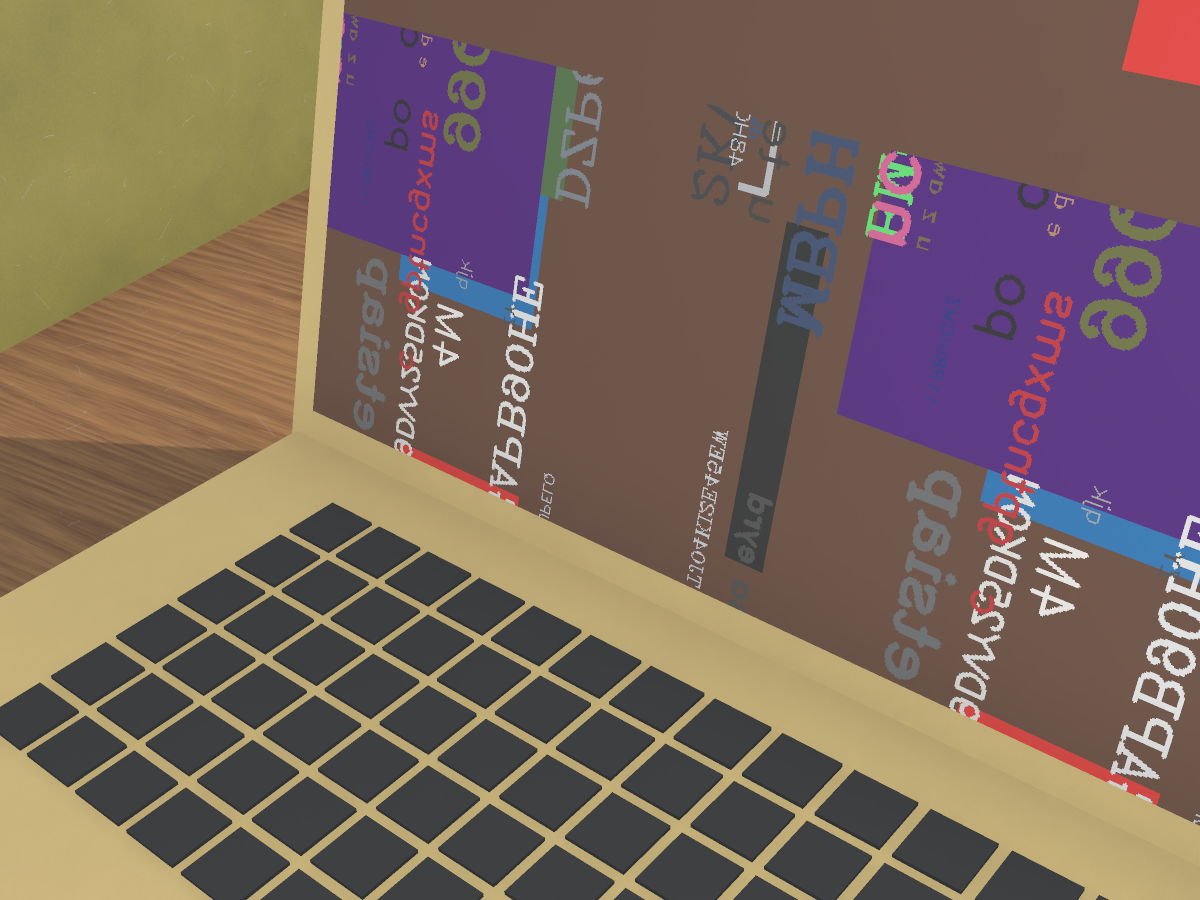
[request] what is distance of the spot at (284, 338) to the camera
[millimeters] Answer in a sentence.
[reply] By my estimate, the spot at (284, 338) is 542 mm from the camera.
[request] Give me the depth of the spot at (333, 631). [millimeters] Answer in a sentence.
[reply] The scene depth at the spot at (333, 631) is 385 mm.
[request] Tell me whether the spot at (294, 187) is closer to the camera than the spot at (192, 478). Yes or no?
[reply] no
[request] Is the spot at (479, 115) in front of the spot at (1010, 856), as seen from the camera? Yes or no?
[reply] no
